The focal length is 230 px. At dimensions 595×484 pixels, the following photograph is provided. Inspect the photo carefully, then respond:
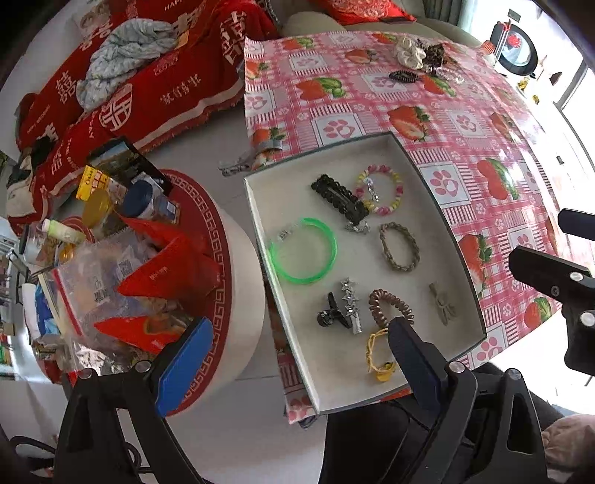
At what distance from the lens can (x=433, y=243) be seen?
0.249m

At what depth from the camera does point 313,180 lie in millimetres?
291

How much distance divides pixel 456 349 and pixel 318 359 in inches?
6.53

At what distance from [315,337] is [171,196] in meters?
0.568

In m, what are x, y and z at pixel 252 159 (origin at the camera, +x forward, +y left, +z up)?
(0.328, 0.074, 0.147)

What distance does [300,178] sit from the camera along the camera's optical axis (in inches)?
11.58

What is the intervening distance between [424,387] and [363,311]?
7.00 inches

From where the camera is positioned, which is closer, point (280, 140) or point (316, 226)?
point (316, 226)

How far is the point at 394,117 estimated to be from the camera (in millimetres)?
309

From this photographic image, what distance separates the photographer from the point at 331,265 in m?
0.251

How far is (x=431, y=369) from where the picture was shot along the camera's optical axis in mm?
67

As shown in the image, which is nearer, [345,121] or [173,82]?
[345,121]

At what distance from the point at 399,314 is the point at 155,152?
1.429m

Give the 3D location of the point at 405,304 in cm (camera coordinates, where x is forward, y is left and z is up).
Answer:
(23.8, -12.0, -5.7)

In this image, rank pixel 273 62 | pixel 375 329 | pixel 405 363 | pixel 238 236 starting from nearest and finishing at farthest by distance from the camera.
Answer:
1. pixel 405 363
2. pixel 375 329
3. pixel 273 62
4. pixel 238 236

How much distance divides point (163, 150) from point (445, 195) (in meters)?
1.363

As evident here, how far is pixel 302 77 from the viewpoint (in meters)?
0.361

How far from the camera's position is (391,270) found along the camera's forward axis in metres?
0.250

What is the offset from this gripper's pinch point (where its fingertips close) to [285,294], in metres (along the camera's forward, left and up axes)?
(0.130, 0.017, -0.011)

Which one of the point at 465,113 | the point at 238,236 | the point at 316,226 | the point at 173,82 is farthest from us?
the point at 173,82

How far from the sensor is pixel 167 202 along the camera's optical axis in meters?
0.491

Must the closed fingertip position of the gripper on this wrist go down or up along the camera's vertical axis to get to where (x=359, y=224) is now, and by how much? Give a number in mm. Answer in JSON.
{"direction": "up", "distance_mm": 70}

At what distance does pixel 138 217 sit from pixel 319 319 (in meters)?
0.450

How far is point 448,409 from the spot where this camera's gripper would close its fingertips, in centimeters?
9.6

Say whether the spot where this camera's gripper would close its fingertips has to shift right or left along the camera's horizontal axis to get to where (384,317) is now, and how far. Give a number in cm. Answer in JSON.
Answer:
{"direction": "right", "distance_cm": 8.9}

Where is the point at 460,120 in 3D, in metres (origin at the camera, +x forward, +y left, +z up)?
(0.295, -0.299, 0.251)

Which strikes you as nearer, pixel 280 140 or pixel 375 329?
pixel 375 329
